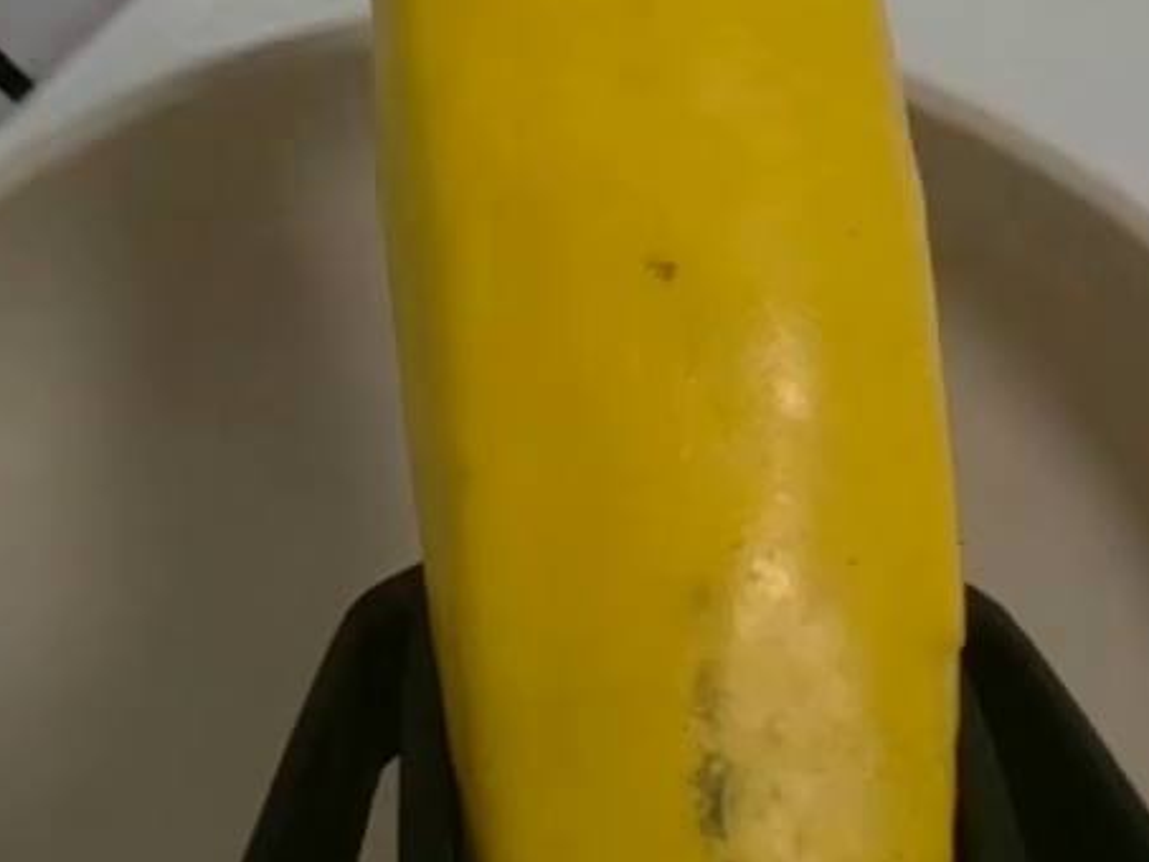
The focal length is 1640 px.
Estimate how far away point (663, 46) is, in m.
0.088
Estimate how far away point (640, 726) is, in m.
0.085
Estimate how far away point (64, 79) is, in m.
0.223
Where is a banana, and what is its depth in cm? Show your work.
Position in the image: (645, 130)
Edge pixels: (438, 642), (959, 603)
Size in the image = √((959 - 438)² + (642 - 603)²) = 522 px
Physical size ≈ 2.9 cm
Distance from the camera = focal length × physical size / size in the image = 1640 × 2.9 / 522 = 9.1 cm
